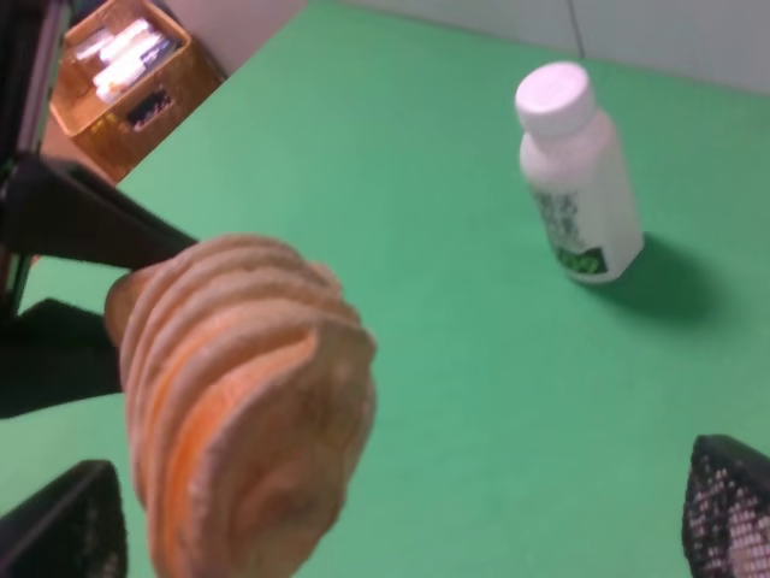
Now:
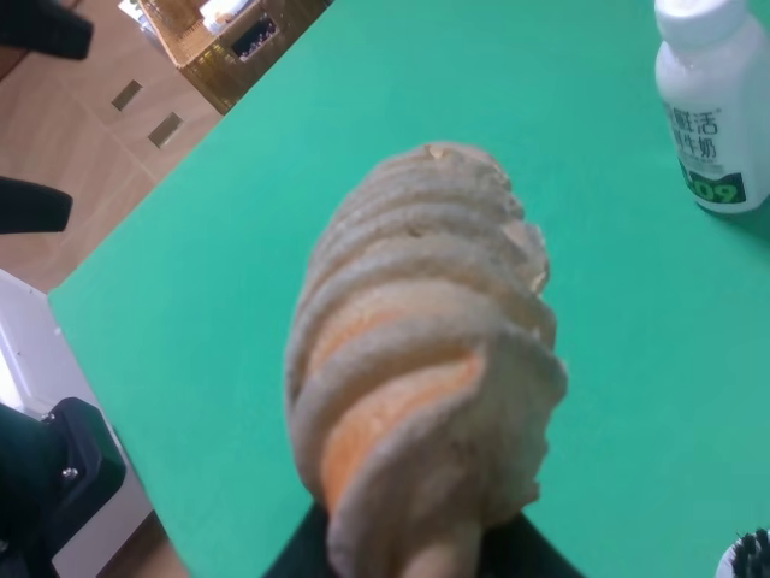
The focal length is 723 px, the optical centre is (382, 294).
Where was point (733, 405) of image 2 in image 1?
[605, 463]
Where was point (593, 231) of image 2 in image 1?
[476, 301]
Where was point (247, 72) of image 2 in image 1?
[141, 142]
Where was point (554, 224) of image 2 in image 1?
[440, 294]
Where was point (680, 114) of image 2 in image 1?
[543, 197]
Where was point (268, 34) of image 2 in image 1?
[164, 105]
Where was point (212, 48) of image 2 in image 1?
[105, 117]
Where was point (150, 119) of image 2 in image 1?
hidden
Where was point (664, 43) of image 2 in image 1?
[526, 135]
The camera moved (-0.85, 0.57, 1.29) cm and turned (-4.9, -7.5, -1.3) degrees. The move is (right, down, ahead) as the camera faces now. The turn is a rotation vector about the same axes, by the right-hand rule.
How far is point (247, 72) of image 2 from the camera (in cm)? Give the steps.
In image 1: (141, 142)
Lens distortion: small
Corrected for the turn = (141, 142) rotated by (4.9, 7.5, 1.3) degrees = (242, 78)
Parallax in y = 78 - 72 = 6 px, too small to triangulate
Estimated depth ≈ 142.5 cm
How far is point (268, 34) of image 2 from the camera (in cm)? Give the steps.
In image 1: (164, 105)
Lens distortion: small
Corrected for the turn = (164, 105) rotated by (4.9, 7.5, 1.3) degrees = (265, 40)
Parallax in y = 40 - 34 = 6 px, too small to triangulate
Estimated depth ≈ 142.5 cm
